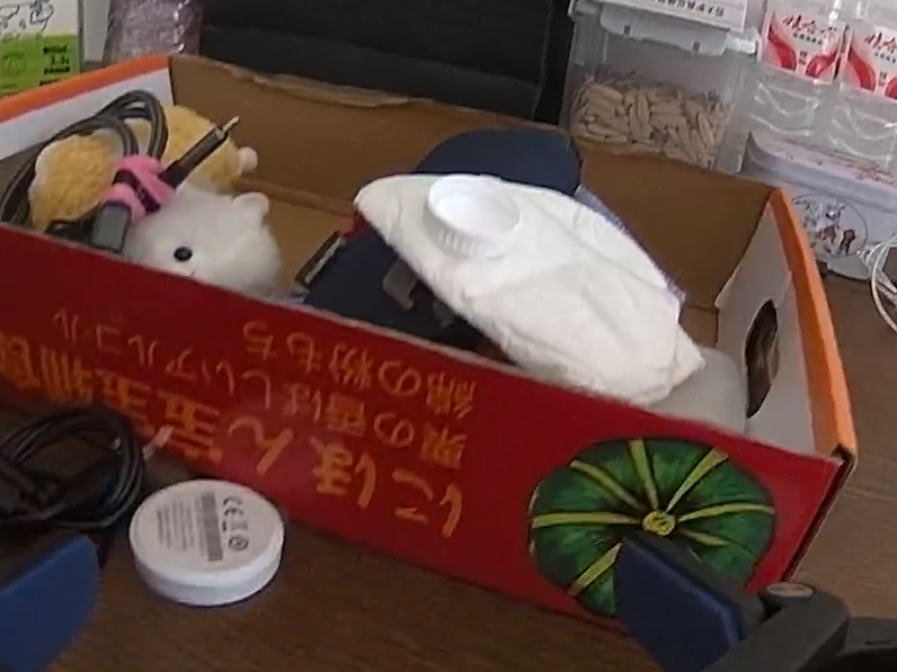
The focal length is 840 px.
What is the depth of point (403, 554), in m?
0.223
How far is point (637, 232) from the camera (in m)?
0.381
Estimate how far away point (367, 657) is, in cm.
19.5
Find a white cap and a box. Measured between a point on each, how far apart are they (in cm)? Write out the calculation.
White cap: pixel (204, 541), depth ≈ 21.2 cm
Box: pixel (429, 455), depth ≈ 20.2 cm
Gap across the image ≈ 6.2 cm
Depth gap = 21.2 - 20.2 = 1.0 cm
Distance = √(gap across the image² + depth gap²) = √(6.2² + 1.0²) = 6.3 cm
